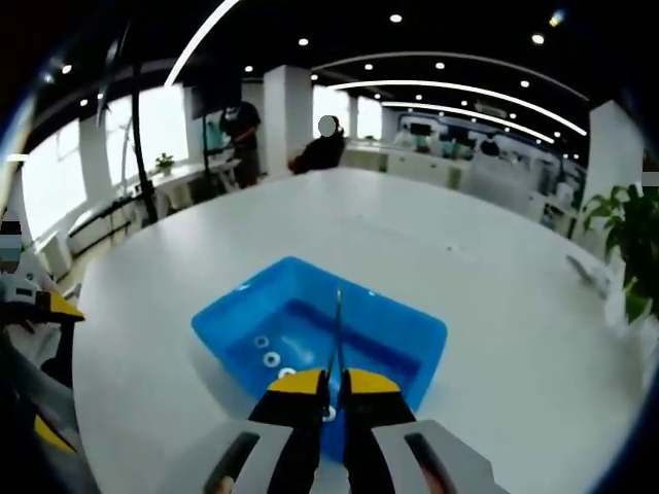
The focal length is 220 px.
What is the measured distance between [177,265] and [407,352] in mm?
368

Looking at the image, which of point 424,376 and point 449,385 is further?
point 449,385

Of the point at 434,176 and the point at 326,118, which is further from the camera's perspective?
the point at 434,176

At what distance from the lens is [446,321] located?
8.65 inches

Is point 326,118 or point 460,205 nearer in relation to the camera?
point 460,205

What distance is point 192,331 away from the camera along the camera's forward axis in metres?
0.200

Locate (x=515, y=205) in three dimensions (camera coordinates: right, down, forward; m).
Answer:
(1.163, -0.360, 0.992)

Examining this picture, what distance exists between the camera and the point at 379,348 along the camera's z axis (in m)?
0.189

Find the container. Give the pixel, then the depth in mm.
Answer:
[390,309], 173 mm

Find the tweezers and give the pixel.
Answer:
[339, 315]

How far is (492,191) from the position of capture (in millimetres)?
1058

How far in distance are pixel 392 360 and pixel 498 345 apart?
0.134 m

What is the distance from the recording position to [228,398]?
0.144m

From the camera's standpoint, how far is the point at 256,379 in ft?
0.526

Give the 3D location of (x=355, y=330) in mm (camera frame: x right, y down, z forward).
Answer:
(23, 67, 204)

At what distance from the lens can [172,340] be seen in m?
0.186

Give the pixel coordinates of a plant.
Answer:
(629,248)

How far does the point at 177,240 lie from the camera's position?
1.279ft

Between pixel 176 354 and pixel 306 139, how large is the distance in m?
4.418

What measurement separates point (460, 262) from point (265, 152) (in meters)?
4.336
